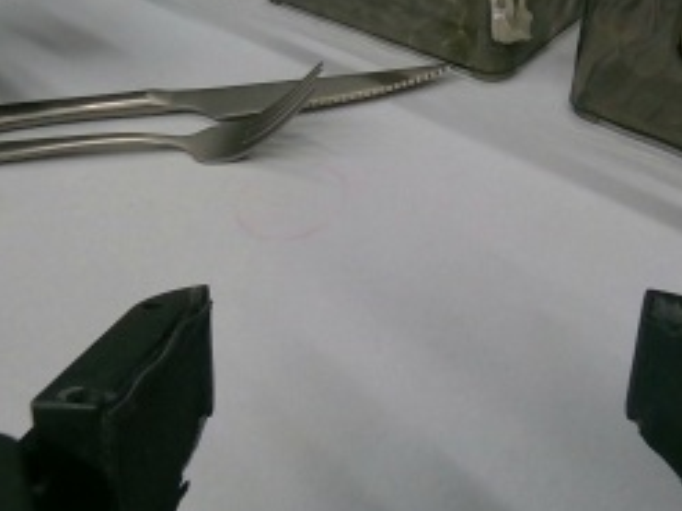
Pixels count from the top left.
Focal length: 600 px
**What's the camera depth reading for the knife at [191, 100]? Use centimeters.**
25.4 cm

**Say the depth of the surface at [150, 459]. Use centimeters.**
7.1 cm

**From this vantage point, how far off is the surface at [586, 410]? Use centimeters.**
14.2 cm

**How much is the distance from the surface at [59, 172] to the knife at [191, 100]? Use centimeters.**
6.0 cm

